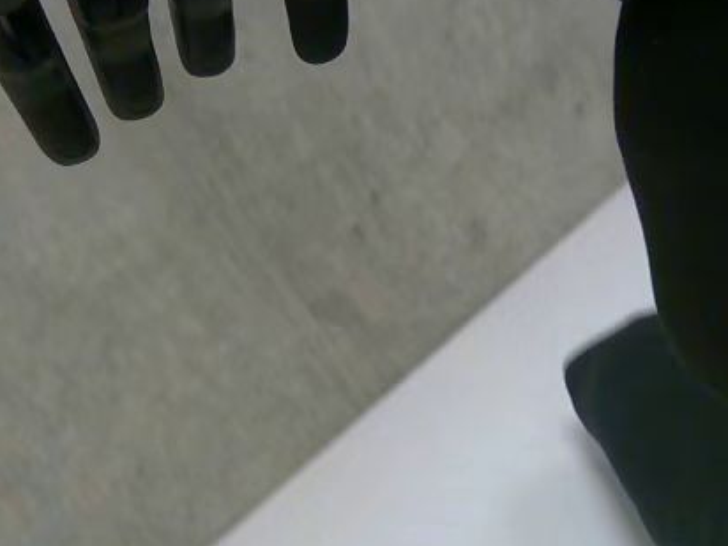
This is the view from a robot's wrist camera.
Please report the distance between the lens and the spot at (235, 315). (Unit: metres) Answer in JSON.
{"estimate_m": 0.657}

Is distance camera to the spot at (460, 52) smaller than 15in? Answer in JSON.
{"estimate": false}

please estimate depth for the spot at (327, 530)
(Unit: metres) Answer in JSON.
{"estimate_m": 0.552}

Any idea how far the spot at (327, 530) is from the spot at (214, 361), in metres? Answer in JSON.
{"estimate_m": 0.193}

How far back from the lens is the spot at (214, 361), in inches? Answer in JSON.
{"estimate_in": 25.5}

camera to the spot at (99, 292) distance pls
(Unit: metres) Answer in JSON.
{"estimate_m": 0.611}

